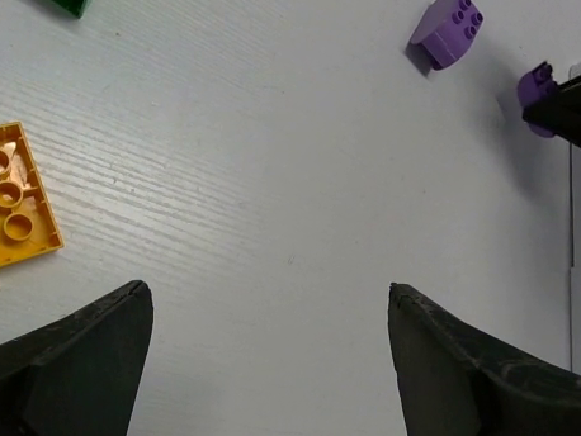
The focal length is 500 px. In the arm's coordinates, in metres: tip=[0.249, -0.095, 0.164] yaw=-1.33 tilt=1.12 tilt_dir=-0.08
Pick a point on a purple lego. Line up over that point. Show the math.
Purple lego: at (449, 27)
Going straight down, the gripper lands at: (126, 299)
Error right in the image ≈ 0.218 m
Error up in the image ≈ 0.209 m
Image right, in the arm's axes = (cos(yaw), sin(yaw)) = (cos(-1.33), sin(-1.33)) = (0.238, -0.971)
Image up, in the arm's axes = (-sin(yaw), cos(yaw)) = (0.971, 0.238)
Move = error right × image right + error up × image up = 0.218 × (0.238, -0.971) + 0.209 × (0.971, 0.238) = (0.255, -0.162) m
Goal = tip + move = (0.249, -0.095) + (0.255, -0.162) = (0.504, -0.257) m
Length of the move = √(0.255² + (-0.162)²) = 0.302 m
Lined up already (within 0.02 m)? 0.302 ≥ 0.02, so no
